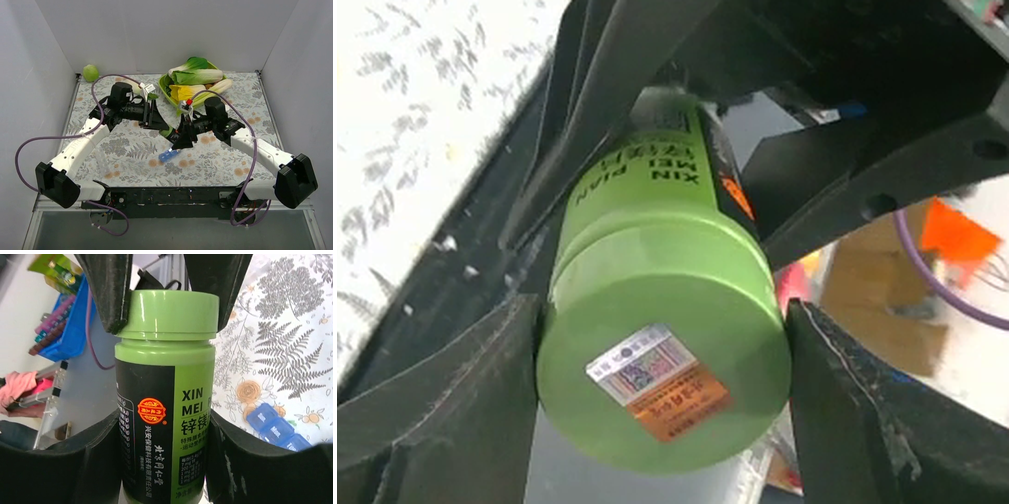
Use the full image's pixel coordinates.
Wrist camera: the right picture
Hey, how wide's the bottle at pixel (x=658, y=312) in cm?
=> ~4.4 centimeters
